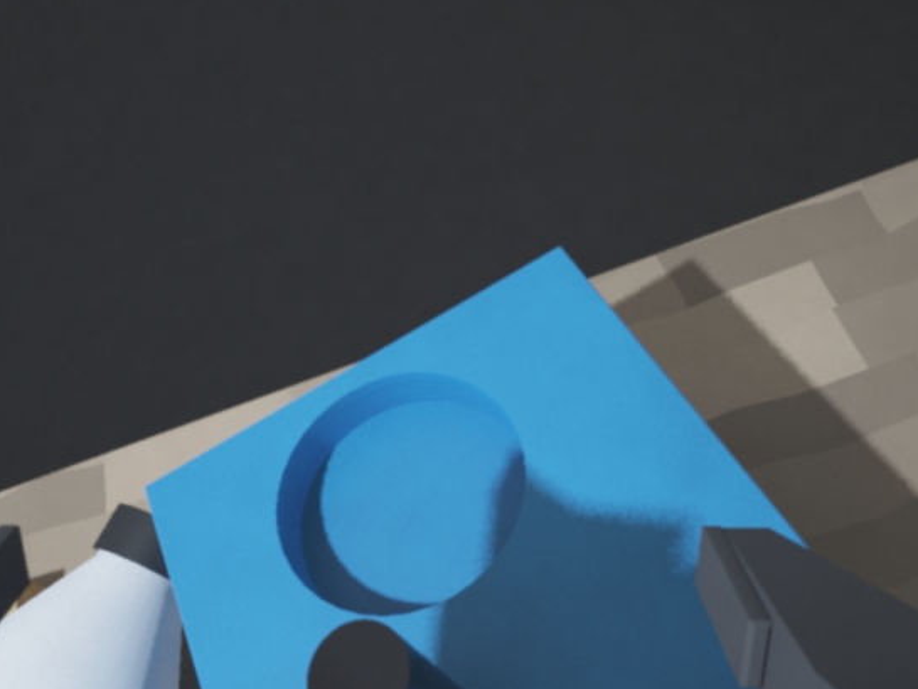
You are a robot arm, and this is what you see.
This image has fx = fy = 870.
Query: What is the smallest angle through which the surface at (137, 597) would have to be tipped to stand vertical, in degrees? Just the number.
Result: 38
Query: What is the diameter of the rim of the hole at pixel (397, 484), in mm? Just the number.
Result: 55
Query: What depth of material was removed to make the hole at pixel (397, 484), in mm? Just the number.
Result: 13
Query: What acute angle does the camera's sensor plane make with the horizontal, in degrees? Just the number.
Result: 37
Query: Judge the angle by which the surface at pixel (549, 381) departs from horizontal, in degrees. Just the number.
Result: 0
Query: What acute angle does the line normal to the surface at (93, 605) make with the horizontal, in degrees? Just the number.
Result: 58
